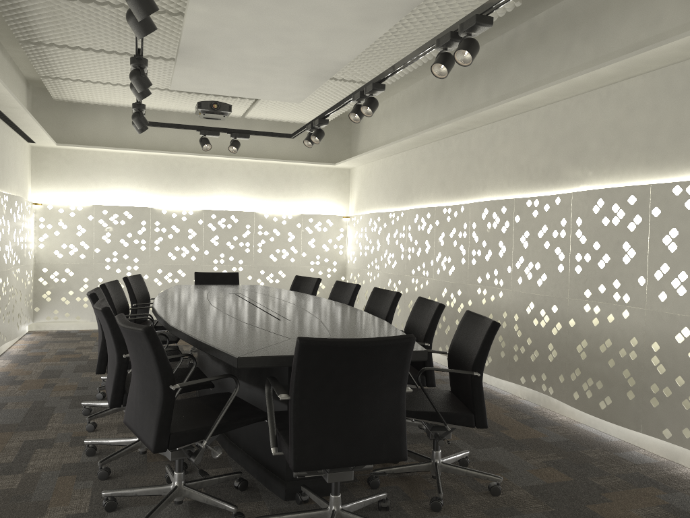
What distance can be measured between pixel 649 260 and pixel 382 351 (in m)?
1.86

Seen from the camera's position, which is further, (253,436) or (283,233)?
(283,233)

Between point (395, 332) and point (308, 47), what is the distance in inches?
66.8

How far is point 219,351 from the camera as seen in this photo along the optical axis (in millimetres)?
2211

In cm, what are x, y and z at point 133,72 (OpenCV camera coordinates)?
(-118, -103, 332)

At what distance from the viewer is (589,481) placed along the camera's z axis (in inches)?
107

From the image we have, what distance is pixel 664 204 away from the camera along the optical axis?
3028 mm

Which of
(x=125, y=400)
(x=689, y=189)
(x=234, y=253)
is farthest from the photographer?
(x=234, y=253)

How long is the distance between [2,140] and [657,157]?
16.6ft

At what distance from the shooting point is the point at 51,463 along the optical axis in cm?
277

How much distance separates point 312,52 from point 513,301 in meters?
2.16

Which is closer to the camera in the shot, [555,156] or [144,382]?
[144,382]

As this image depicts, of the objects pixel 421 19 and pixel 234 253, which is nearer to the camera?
pixel 421 19

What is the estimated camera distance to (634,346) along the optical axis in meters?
3.28

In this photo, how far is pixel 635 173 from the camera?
329cm

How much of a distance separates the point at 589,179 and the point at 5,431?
3.62 metres

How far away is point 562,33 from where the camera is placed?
388 centimetres

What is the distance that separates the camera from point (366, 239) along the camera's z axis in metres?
6.97

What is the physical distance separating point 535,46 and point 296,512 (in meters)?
3.46

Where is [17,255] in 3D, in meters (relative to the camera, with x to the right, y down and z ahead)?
(-3.10, -0.04, 5.67)

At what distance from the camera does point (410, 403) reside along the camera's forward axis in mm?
2535

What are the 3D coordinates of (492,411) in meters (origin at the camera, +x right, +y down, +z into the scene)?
(0.95, 0.98, 3.87)

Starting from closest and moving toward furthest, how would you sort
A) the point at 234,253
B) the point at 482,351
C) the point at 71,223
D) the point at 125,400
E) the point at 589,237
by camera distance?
the point at 482,351 → the point at 125,400 → the point at 589,237 → the point at 71,223 → the point at 234,253
